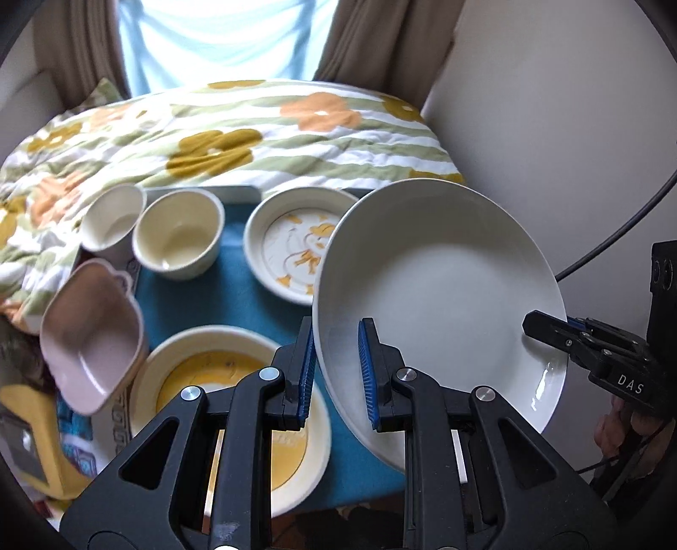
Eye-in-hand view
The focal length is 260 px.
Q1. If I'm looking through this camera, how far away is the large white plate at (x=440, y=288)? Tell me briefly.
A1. The large white plate at (x=440, y=288) sits about 15.0 cm away.

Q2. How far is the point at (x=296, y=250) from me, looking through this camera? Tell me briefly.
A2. Its depth is about 36.4 cm.

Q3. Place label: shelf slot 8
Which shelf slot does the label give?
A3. Slot 8

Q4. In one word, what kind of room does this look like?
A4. Bedroom

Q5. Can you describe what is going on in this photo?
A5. A black gripper is in the foreground, and a second one labelled DAS holds a big white plate by its edge on the right. Several bowls, cups and plates sit on a blue surface. Behind them is a bed with a flowered, striped cover, below a curtained window.

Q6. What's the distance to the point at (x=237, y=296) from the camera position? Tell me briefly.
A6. Looks like 32.8 cm.

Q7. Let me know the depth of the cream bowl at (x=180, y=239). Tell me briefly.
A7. Approximately 32.0 cm.

